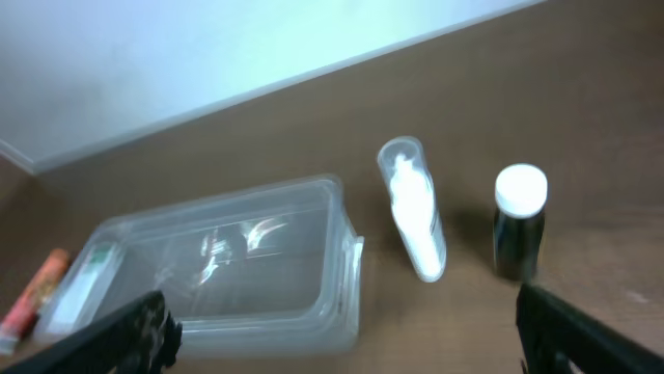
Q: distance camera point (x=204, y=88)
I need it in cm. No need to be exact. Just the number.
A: 70
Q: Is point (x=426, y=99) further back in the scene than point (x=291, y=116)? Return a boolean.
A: false
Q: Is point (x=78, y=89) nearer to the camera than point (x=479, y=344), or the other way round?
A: point (x=479, y=344)
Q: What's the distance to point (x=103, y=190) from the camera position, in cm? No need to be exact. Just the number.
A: 67
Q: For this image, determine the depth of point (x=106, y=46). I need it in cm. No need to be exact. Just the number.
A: 64
